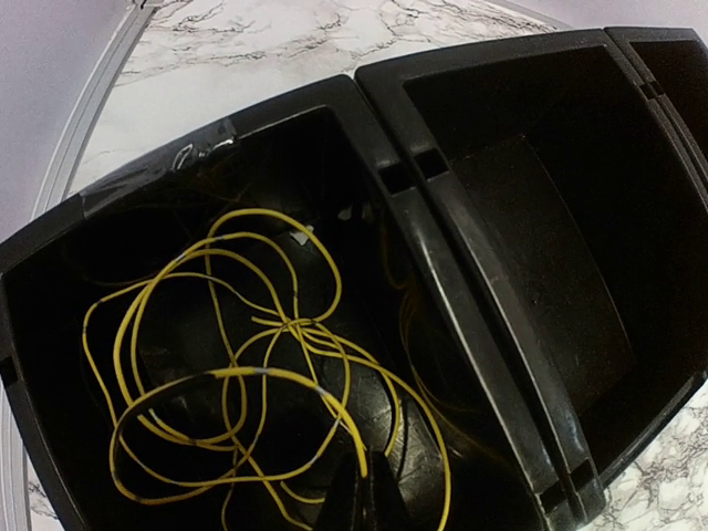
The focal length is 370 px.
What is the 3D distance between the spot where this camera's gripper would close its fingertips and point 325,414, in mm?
50

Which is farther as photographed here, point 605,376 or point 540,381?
point 605,376

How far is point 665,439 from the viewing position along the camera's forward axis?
16.2 centimetres

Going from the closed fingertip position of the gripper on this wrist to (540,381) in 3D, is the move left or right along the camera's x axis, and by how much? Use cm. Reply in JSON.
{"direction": "right", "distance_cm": 4.1}

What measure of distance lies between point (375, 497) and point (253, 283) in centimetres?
10.2

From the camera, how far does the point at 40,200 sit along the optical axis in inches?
6.91

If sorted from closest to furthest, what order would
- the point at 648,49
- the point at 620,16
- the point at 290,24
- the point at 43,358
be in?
the point at 43,358
the point at 648,49
the point at 290,24
the point at 620,16

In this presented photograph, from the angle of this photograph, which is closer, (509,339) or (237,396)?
(509,339)

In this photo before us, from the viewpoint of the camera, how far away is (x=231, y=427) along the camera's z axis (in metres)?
0.135

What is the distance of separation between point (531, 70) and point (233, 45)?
16.0 cm

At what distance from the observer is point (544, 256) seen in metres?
0.171

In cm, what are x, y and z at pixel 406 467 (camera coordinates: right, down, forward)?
(1.9, 8.1, 14.1)

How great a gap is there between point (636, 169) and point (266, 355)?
175mm

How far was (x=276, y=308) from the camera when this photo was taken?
14.8cm

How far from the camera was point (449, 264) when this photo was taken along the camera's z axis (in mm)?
83

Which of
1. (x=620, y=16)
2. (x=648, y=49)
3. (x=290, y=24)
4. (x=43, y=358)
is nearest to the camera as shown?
(x=43, y=358)

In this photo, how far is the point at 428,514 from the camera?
13.7 cm

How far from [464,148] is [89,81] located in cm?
26.7

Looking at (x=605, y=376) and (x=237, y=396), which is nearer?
(x=237, y=396)

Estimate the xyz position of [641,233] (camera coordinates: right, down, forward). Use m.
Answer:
(0.129, -0.018, 0.138)

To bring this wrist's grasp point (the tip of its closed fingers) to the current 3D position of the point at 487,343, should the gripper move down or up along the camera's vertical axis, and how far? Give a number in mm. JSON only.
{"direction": "up", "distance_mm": 37}

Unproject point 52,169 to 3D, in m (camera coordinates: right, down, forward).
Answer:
(-0.204, -0.068, 0.182)

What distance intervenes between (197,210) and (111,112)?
0.131 m

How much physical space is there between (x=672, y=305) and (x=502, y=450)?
4.97 inches

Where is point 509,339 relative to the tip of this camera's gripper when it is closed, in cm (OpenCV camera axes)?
(3.3, -3.8, -1.3)

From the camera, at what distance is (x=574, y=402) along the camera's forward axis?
0.519ft

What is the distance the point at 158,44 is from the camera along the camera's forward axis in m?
0.175
